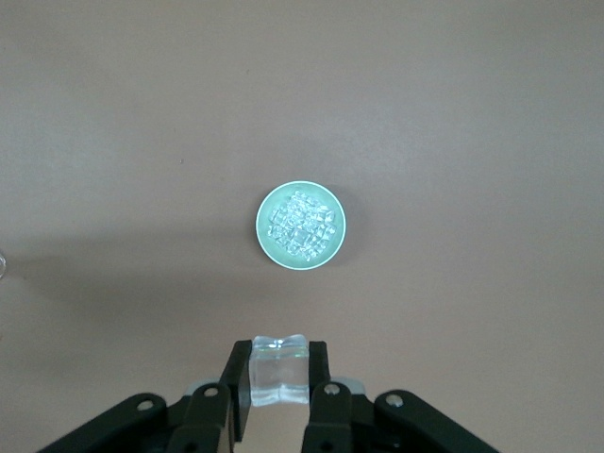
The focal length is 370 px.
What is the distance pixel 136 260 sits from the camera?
23.97 inches

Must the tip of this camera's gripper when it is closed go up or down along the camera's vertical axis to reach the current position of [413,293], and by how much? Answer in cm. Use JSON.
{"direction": "down", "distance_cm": 5.1}

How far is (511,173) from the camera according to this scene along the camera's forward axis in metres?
0.585

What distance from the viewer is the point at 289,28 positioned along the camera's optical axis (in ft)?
1.842

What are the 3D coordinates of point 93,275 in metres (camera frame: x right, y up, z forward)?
(-0.355, -0.080, 0.613)

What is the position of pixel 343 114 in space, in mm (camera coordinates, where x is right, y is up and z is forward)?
(63, 179, 577)

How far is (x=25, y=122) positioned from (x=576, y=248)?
0.922 metres

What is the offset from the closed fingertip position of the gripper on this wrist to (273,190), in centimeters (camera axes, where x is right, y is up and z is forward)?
(-3.9, 12.1, 42.8)

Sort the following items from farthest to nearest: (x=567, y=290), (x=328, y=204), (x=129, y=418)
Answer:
(x=567, y=290) → (x=328, y=204) → (x=129, y=418)

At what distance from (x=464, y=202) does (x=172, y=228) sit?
481 mm

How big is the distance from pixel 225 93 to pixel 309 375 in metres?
0.532

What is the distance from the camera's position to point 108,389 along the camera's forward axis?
0.637 metres

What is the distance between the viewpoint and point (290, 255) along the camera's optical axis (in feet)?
1.902

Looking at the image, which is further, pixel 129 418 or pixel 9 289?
pixel 9 289

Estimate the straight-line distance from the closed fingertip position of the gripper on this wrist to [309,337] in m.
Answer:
0.475

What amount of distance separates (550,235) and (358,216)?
1.049 ft

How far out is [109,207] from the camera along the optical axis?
1.963ft

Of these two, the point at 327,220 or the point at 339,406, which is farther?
the point at 327,220

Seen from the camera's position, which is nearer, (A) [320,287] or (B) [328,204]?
(B) [328,204]

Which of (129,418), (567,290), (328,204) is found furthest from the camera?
(567,290)

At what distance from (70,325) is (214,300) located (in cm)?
25.6

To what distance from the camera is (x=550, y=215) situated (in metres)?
0.592

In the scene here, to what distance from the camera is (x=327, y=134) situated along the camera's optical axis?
0.581m

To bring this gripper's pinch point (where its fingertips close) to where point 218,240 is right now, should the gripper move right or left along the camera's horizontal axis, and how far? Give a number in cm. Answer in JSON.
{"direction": "left", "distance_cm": 13.1}

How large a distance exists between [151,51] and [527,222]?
66.2 centimetres

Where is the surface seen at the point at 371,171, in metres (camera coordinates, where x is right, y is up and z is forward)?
(0.108, 0.091, 0.587)

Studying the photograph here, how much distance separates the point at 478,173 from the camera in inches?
23.04
